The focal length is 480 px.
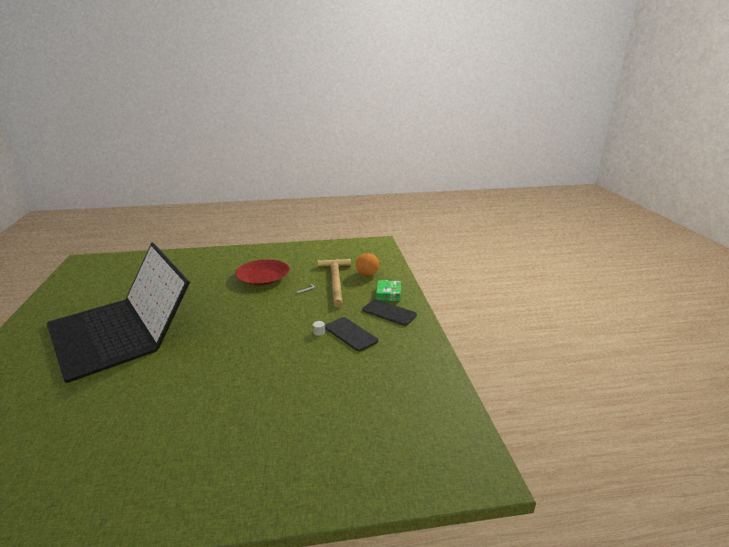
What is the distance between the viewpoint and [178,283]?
118.6cm

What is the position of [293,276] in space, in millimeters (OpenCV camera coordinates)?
(-229, 10, 1537)

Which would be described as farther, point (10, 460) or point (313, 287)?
point (313, 287)

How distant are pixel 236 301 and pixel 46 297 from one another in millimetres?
571

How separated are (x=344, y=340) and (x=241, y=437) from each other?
1.211 ft

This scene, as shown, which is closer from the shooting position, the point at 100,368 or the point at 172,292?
the point at 100,368

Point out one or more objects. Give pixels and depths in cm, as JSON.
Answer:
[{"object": "box", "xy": [388, 290], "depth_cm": 140.4}, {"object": "laptop", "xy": [121, 322], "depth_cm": 127.2}, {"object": "hammer", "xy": [335, 276], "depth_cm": 148.2}, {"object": "phone", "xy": [351, 334], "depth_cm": 123.1}]

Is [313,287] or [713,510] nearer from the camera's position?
[313,287]

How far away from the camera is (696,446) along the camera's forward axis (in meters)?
1.844

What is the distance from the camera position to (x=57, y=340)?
3.933 ft

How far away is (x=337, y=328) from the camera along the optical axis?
49.34 inches

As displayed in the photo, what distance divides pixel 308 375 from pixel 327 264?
0.550 metres

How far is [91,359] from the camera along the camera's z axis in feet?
3.703

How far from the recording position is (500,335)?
2.521 meters

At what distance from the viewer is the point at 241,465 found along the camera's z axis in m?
0.868

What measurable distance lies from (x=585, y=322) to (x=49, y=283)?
2.500 meters

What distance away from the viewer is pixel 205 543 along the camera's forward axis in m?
0.735

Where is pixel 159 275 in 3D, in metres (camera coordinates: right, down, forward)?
(-0.547, 0.006, 1.269)
